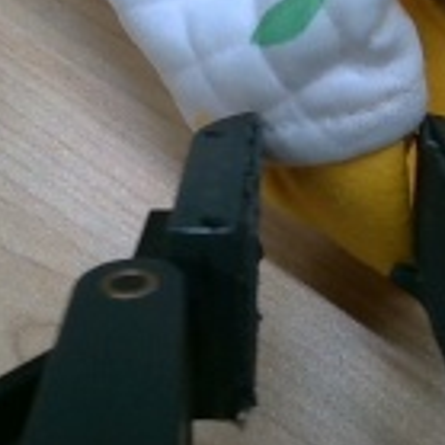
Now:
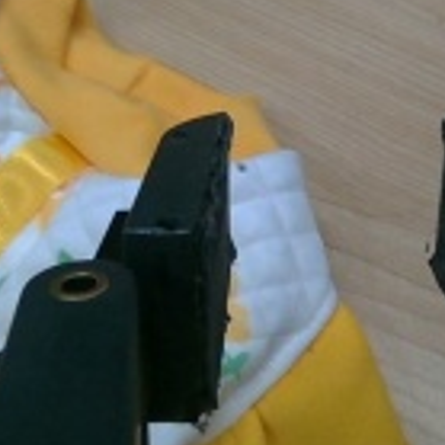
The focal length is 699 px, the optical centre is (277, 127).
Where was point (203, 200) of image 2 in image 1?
on the gripper
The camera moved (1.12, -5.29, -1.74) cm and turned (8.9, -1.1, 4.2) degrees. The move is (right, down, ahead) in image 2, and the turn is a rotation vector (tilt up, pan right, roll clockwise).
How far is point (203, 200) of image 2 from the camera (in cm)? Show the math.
Match in image 1: it moves with the camera, so can't triangulate
Depth by eye ≈ 8.0 cm
